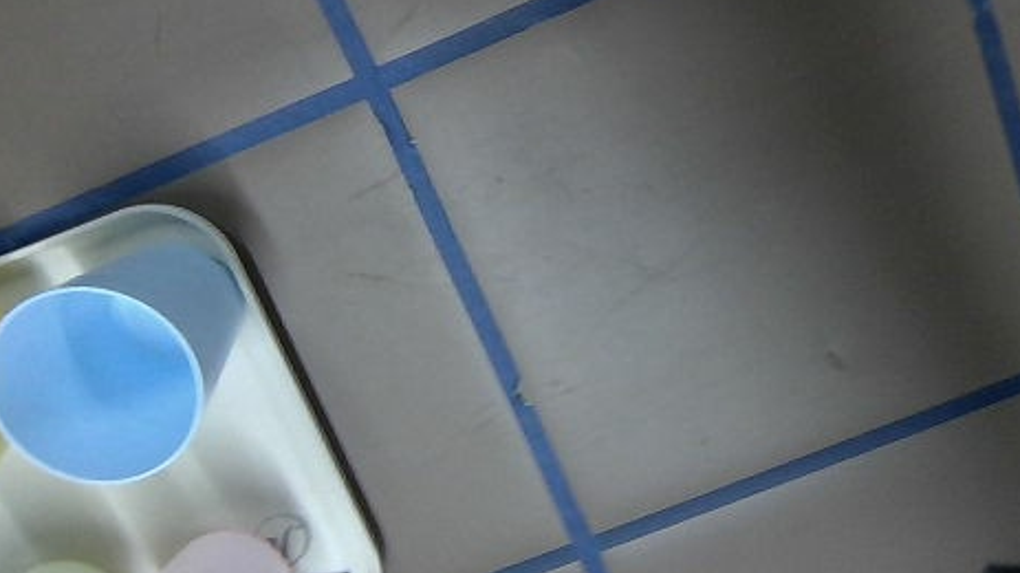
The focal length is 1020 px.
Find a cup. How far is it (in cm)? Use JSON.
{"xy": [104, 364], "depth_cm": 40.5}
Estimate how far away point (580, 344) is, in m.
0.46
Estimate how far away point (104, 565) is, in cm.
47.5
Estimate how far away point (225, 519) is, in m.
0.47
